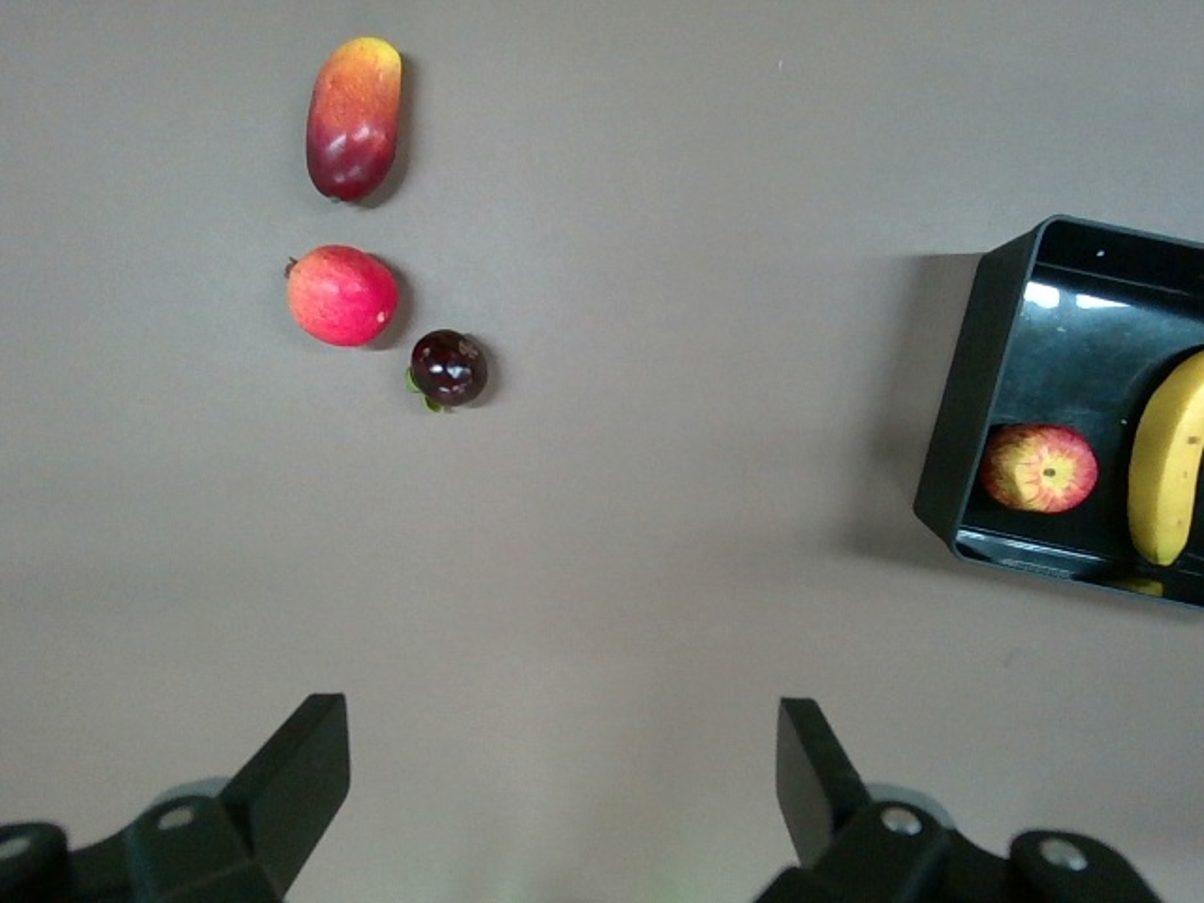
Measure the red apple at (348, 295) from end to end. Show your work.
Physical size: about 8.2 cm
Endpoints: (286, 295), (397, 295)
Size in pixels = 397 - 286 = 111 px
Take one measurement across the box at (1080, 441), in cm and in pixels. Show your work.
Physical size: about 27.3 cm
Endpoints: (1054, 576), (1122, 229)
Size in pixels = sqrt((1122 - 1054)^2 + (576 - 229)^2) = 354 px
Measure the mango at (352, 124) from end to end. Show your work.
Physical size: about 11.7 cm
Endpoints: (346, 200), (360, 37)
Size in pixels = sqrt((360 - 346)^2 + (200 - 37)^2) = 164 px
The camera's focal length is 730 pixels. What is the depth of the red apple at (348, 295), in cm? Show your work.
Distance from the camera = focal length * physical size / size in pixels = 730 * 8.2 / 111 = 53.9 cm
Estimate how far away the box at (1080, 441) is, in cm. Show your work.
Distance from the camera = focal length * physical size / size in pixels = 730 * 27.3 / 354 = 56.3 cm
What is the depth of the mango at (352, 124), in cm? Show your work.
Distance from the camera = focal length * physical size / size in pixels = 730 * 11.7 / 164 = 52.1 cm
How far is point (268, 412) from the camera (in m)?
0.62
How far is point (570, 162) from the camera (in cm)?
58.1
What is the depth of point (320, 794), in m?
0.14
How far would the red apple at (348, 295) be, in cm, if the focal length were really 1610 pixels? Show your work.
Distance from the camera = focal length * physical size / size in pixels = 1610 * 8.2 / 111 = 118.9 cm
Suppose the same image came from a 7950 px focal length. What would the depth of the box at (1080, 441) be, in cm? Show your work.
Distance from the camera = focal length * physical size / size in pixels = 7950 * 27.3 / 354 = 613.1 cm
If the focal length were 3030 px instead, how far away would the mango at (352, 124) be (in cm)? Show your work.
Distance from the camera = focal length * physical size / size in pixels = 3030 * 11.7 / 164 = 216.2 cm
